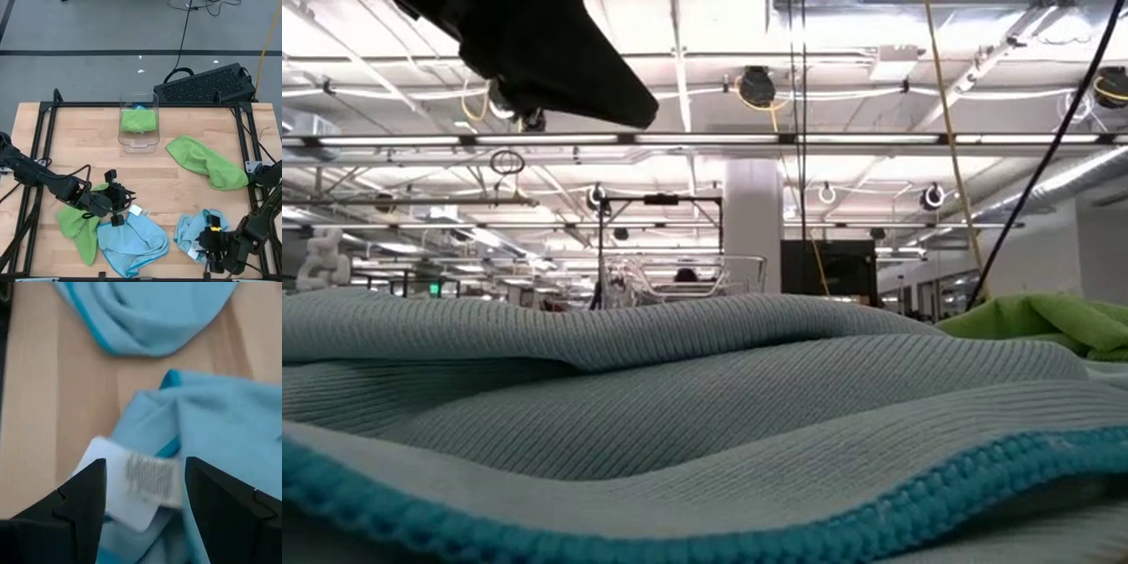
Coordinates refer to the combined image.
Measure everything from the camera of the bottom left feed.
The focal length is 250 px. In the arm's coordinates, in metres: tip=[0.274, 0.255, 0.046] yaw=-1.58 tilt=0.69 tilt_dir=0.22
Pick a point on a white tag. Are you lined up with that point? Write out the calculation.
White tag: pixel (139, 487)
Where the gripper would land if it went straight down: (150, 474)
Offset right in the image ~ -0.006 m
Offset up in the image ~ -0.007 m
Image right, in the arm's axes = (cos(yaw), sin(yaw)) = (cos(-1.58), sin(-1.58)) = (-0.009, -1.000)
Image up, in the arm's axes = (-sin(yaw), cos(yaw)) = (1.000, -0.009)
Move = offset right * image right + offset up * image up = -0.006 * (-0.009, -1.000) + (-0.007) * (1.000, -0.009) = (-0.007, 0.006) m
New position = tip + move = (0.274, 0.255) + (-0.007, 0.006) = (0.267, 0.261) m
Distance to move = sqrt((-0.007)**2 + 0.006**2) = 0.009 m
Lined up (within 0.02 m)? 0.009 < 0.02, so yes
